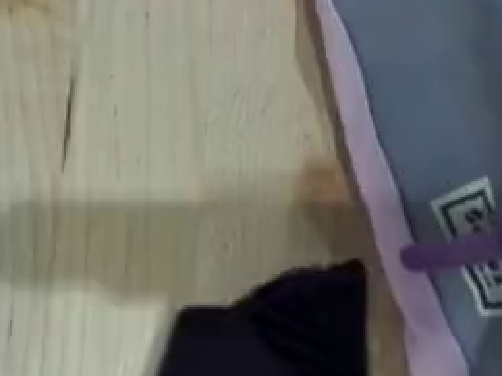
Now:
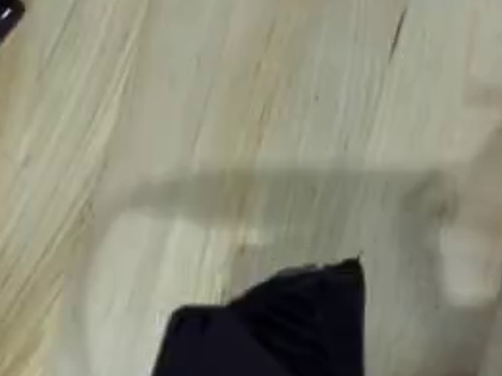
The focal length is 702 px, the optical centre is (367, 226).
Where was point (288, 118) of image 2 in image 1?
out of view
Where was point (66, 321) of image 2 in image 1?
out of view
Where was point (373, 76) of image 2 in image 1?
[39, 193]
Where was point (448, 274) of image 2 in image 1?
out of view
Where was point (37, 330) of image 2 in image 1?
out of view
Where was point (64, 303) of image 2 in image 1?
out of view
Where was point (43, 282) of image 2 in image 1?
out of view
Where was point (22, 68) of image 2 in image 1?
out of view
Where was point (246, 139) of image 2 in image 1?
out of view
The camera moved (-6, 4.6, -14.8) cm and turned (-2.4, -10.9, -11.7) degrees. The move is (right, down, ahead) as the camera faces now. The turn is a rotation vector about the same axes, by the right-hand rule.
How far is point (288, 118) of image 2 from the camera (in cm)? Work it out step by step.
Same point in image 1: out of view, so can't triangulate
Depth by eye ≈ 38.9 cm
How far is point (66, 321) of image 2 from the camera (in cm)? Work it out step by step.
Same point in image 1: out of view, so can't triangulate
Depth by eye ≈ 37.8 cm
